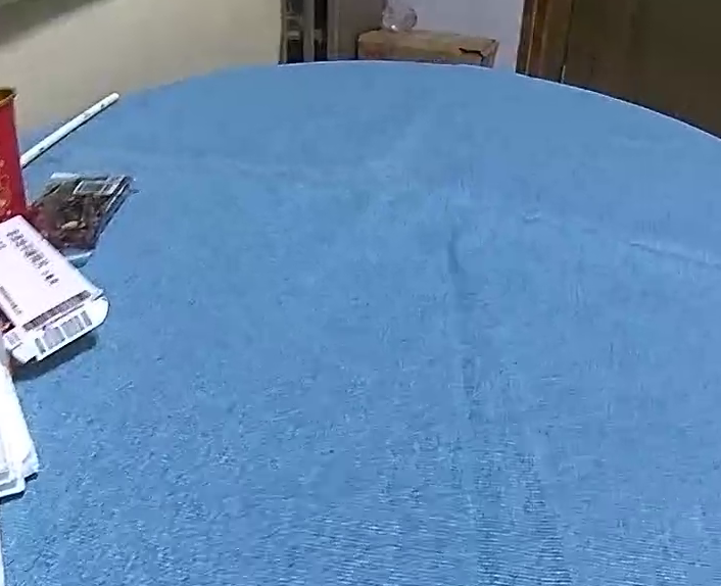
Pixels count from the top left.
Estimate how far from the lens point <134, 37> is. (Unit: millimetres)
Approximately 616 millimeters.
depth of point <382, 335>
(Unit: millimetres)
Approximately 250 millimeters.
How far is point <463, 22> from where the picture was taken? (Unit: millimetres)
Approximately 2432 millimeters.
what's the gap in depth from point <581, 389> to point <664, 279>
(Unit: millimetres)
Approximately 84 millimeters.
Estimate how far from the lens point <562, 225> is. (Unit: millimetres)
Approximately 352 millimeters.
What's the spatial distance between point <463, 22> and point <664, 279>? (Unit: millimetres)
Approximately 2417 millimeters.
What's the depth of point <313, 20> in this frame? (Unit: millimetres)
Approximately 1963 millimeters.
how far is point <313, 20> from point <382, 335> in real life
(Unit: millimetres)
Approximately 1961 millimeters.
